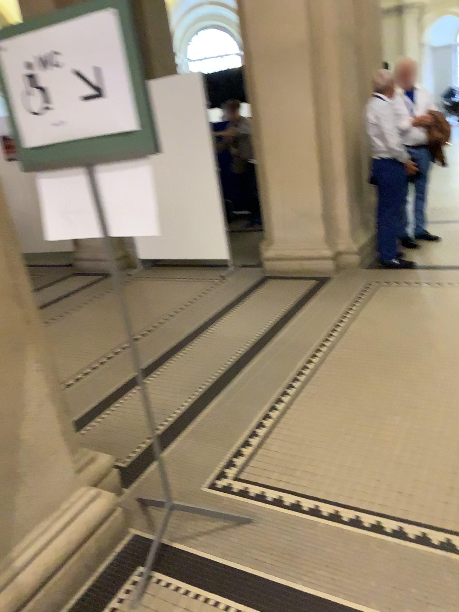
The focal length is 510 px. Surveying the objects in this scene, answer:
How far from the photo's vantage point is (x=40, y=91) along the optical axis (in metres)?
1.46

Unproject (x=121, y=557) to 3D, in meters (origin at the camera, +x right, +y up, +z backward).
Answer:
(-0.41, -0.96, -1.93)

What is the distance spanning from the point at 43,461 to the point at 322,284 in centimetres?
317

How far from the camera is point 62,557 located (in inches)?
69.1

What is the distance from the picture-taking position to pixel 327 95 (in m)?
4.40

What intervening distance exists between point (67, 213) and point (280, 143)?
129 inches

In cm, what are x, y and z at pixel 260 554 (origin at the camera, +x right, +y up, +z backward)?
(11, -90, -183)

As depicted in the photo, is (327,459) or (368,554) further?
(327,459)

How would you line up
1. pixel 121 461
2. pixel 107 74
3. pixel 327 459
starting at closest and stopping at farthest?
pixel 107 74
pixel 327 459
pixel 121 461

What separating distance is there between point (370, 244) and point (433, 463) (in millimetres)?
3148

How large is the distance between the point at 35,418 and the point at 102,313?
2981 millimetres

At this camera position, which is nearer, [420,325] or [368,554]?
[368,554]

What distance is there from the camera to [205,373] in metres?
3.22

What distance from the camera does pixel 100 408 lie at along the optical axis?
296 centimetres

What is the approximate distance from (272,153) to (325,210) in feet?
2.33

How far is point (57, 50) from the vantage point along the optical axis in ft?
4.58

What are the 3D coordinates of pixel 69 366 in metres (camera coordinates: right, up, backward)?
(-1.13, -0.43, -3.58)

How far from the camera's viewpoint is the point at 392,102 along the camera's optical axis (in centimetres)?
423

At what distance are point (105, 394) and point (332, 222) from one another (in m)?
2.70

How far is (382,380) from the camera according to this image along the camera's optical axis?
2824mm

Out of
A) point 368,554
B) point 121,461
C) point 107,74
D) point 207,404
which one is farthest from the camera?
point 207,404

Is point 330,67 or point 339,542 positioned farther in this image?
point 330,67

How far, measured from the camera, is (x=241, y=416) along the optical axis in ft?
8.86
